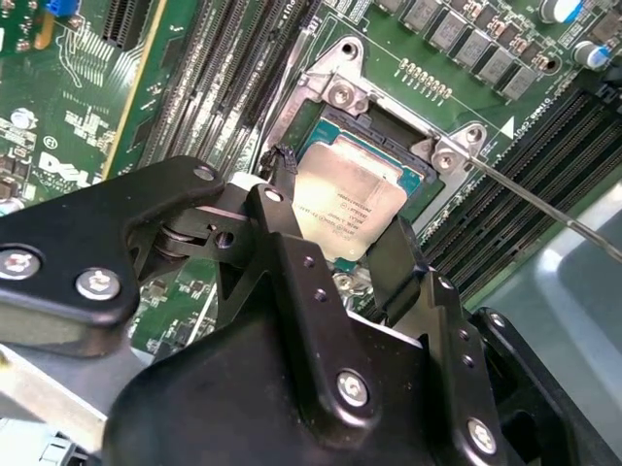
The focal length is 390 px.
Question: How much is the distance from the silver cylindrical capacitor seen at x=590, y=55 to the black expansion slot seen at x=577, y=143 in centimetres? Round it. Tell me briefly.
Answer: Looks like 3 cm.

